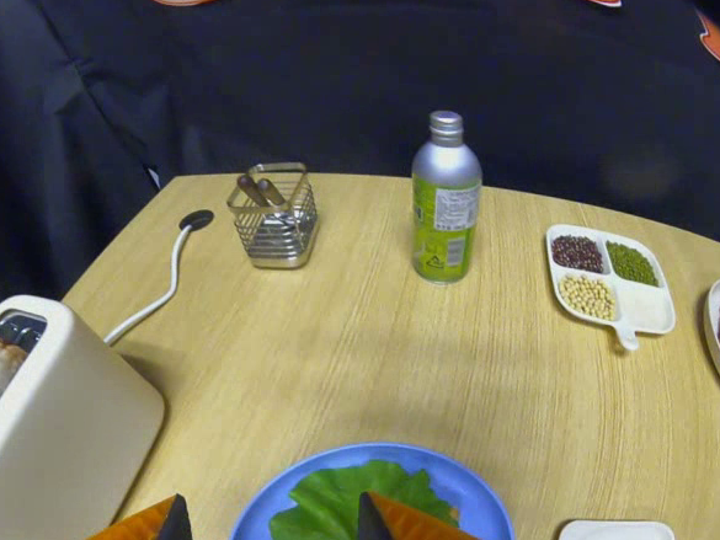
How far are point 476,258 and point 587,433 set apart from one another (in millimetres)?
255

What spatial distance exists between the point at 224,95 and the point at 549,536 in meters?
0.947

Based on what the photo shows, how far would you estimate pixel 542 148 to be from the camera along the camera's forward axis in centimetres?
57.9

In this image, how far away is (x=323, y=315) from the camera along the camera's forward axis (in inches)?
16.51

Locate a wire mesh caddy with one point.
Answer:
(275, 217)

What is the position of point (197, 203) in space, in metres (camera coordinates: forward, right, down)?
(0.637, -0.266, -0.137)

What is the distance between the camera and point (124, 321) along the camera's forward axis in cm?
42.5

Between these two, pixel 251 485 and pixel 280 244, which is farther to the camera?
pixel 280 244

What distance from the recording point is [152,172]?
0.921 m

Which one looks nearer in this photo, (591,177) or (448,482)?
(448,482)

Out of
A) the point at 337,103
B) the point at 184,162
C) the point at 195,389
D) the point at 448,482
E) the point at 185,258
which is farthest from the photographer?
the point at 184,162

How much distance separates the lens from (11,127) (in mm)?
614

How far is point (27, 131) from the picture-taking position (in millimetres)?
647

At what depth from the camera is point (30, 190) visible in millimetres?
702

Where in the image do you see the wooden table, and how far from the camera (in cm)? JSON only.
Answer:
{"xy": [360, 369], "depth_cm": 36.6}

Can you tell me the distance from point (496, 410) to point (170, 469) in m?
0.298

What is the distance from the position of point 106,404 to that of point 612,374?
0.452 m

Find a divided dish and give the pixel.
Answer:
[643,303]

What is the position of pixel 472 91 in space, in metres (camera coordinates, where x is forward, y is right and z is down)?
(0.558, 0.187, -0.322)

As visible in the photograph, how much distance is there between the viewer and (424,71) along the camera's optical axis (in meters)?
0.562
